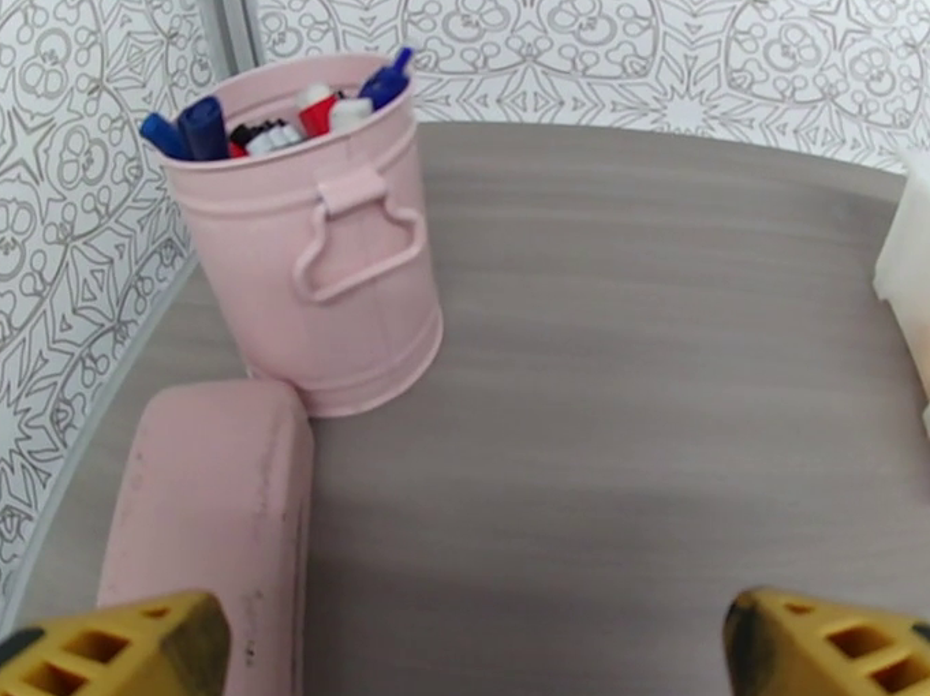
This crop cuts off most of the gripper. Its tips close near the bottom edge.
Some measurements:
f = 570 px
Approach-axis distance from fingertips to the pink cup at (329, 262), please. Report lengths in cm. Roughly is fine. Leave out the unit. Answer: 11
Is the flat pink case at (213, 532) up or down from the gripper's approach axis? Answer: down
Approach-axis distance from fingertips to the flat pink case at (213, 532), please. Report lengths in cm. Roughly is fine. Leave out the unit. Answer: 6
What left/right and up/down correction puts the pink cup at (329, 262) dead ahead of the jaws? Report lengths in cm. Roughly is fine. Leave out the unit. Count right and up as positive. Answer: (-4, 3)
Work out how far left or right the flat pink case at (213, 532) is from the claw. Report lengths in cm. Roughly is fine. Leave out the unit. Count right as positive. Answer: -8
